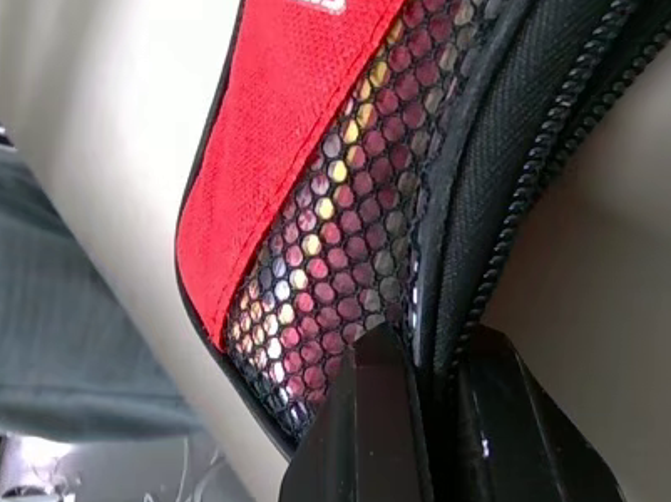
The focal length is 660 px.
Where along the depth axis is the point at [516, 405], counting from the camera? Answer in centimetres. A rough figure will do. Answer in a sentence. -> From where the picture was taken, the point at [516, 405] is about 7 cm away.
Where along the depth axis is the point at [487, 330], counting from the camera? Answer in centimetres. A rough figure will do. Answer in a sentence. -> From where the picture was taken, the point at [487, 330] is about 8 cm away.
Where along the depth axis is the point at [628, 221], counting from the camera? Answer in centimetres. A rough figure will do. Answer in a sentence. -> From where the picture was taken, the point at [628, 221] is about 9 cm away.
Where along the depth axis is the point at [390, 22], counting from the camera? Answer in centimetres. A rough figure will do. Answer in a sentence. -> From where the picture was taken, the point at [390, 22] is about 10 cm away.
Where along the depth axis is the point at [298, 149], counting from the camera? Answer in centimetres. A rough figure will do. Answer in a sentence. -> From where the picture was taken, the point at [298, 149] is about 12 cm away.
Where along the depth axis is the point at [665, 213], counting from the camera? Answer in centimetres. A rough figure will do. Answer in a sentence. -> From where the picture was taken, the point at [665, 213] is about 9 cm away.
